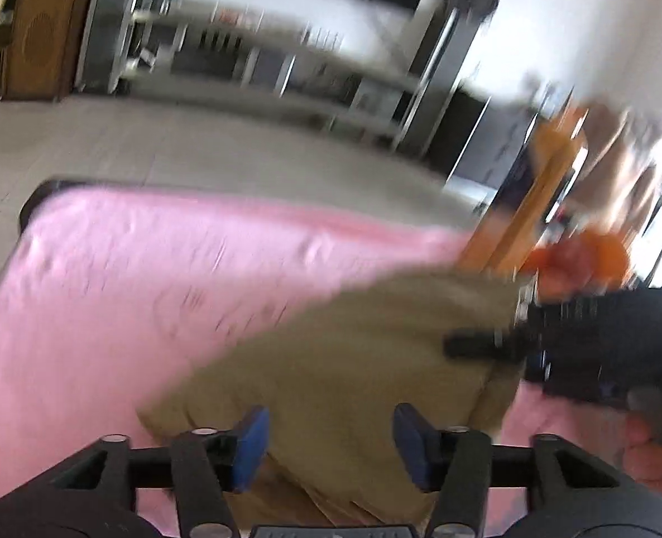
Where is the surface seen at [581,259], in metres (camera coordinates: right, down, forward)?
(0.392, -0.025, 0.576)

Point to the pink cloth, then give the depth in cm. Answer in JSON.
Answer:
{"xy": [119, 278], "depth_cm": 35.2}

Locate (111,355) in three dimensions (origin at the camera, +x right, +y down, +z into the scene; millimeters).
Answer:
(-167, 62, 282)

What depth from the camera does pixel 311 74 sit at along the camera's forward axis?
215.2 cm

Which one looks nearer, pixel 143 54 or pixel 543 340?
pixel 543 340

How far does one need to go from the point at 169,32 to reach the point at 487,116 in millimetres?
1733

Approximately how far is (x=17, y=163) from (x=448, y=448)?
63.19 inches

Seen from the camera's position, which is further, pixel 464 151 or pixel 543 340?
pixel 464 151

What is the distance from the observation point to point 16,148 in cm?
122.1

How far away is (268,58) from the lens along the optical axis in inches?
74.96

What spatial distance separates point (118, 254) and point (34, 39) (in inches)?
74.00

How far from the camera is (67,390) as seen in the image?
9.53 inches

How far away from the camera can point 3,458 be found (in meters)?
0.181

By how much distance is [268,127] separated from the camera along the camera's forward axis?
208.0 centimetres

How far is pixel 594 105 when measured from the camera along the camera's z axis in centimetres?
137.2

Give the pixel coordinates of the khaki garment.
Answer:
(348, 361)

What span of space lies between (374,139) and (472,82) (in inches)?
28.58

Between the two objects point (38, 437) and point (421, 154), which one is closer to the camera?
point (38, 437)

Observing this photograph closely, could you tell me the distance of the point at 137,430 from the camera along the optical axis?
0.789 feet
